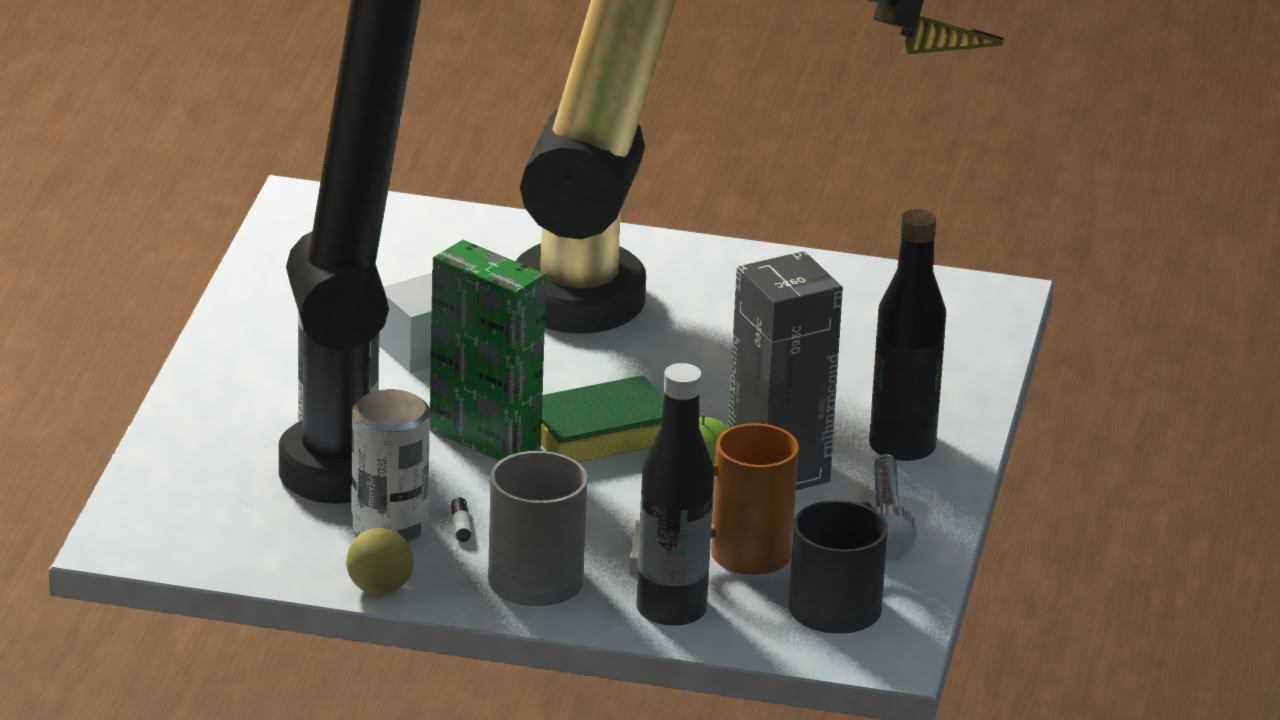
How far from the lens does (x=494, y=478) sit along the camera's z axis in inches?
175.69

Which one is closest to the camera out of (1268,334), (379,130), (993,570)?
(379,130)

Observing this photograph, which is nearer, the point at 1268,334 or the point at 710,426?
the point at 710,426

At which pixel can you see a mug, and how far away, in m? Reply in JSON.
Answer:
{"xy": [838, 566], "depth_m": 4.433}

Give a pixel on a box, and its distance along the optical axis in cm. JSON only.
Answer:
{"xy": [788, 355], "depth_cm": 457.6}

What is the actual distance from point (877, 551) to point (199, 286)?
1916mm

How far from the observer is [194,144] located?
649.6cm

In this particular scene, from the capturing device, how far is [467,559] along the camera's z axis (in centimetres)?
454.4

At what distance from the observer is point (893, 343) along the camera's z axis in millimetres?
4649

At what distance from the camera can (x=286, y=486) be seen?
182.05 inches

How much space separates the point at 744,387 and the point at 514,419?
204mm

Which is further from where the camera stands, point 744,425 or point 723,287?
point 723,287

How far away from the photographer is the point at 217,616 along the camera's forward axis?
449.9 cm

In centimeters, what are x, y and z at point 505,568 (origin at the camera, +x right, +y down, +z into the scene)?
(-11.3, 17.6, 447.8)

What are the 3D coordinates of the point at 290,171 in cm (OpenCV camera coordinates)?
(-42.4, -22.9, 644.7)

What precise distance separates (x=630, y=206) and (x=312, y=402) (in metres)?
1.85

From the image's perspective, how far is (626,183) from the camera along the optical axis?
4.82 m

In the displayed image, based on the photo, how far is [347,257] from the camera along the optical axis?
450.6 centimetres

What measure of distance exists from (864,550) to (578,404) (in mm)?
389
